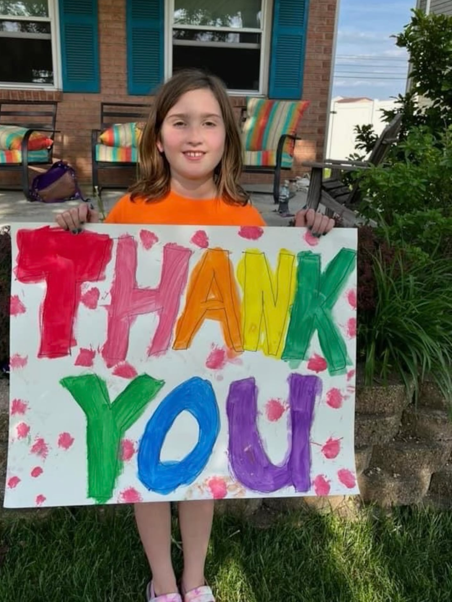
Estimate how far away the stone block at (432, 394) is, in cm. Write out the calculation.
Edge pixels: (417, 403), (448, 403)
True size ≈ 10.1 cm
Size in pixels = 448 − 417 = 31 px
Focal length ≈ 530 px
Distance = focal length × true size / size in pixels = 530 × 10.1 / 31 = 172.7 cm
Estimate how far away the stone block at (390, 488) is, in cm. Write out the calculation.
Edge pixels: (359, 486), (429, 486)
True size ≈ 22.6 cm
Size in pixels = 429 − 359 = 70 px
Distance = focal length × true size / size in pixels = 530 × 22.6 / 70 = 171.1 cm
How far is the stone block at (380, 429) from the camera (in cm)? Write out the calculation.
Edge pixels: (354, 429), (399, 429)
True size ≈ 14.2 cm
Size in pixels = 399 − 354 = 45 px
Distance = focal length × true size / size in pixels = 530 × 14.2 / 45 = 167.2 cm
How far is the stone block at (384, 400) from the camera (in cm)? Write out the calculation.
Edge pixels: (355, 400), (407, 400)
True size ≈ 16.4 cm
Size in pixels = 407 − 355 = 52 px
Distance = focal length × true size / size in pixels = 530 × 16.4 / 52 = 167.2 cm
